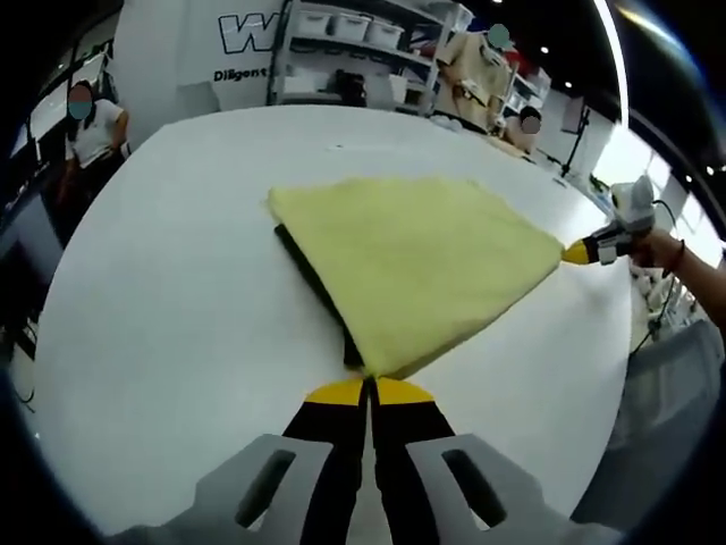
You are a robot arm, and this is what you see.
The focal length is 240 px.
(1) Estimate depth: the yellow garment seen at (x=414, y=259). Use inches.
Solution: 7.7 in
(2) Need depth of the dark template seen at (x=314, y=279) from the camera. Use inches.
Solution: 6.9 in
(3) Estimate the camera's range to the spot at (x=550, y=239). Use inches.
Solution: 12.2 in
